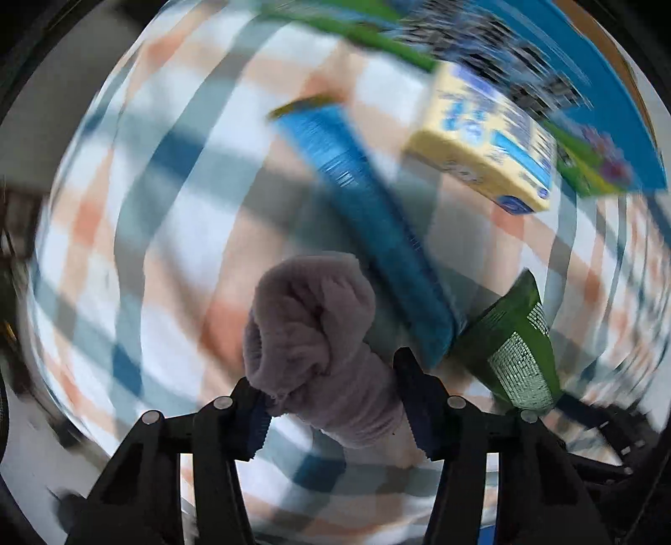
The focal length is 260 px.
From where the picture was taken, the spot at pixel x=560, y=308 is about 136 millimeters away.
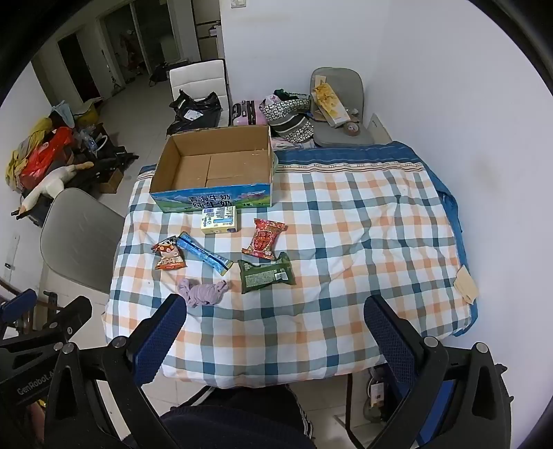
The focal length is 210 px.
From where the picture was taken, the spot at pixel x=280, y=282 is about 488 millimeters away.
